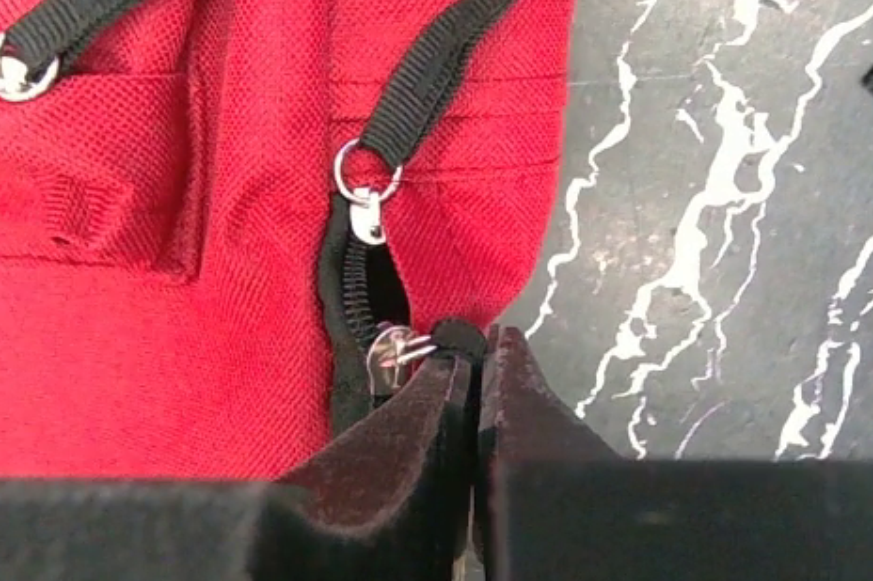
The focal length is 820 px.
- With pixel x growing to the right, is the gripper's x-coordinate larger or smaller than the black zipper located at (14,70)'s in the camera image?
= larger
- Mirror this picture across its horizontal midline: is the red bag fabric located at (19,273) now left or right of centre?
= left
